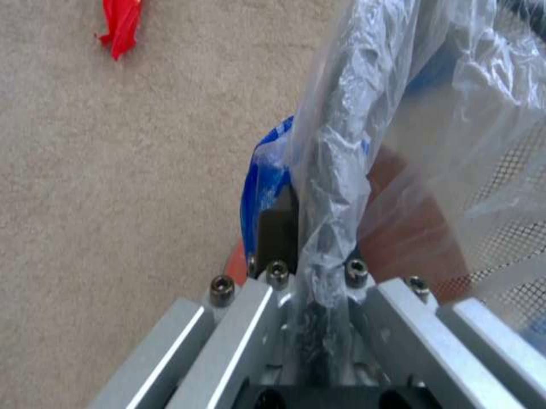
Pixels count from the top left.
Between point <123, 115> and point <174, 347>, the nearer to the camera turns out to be point <174, 347>.
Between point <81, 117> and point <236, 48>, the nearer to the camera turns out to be point <81, 117>.
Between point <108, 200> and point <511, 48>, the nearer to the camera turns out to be point <511, 48>.
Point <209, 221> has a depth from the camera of 14.0 inches.
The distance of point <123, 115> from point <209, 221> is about 6.1 inches.
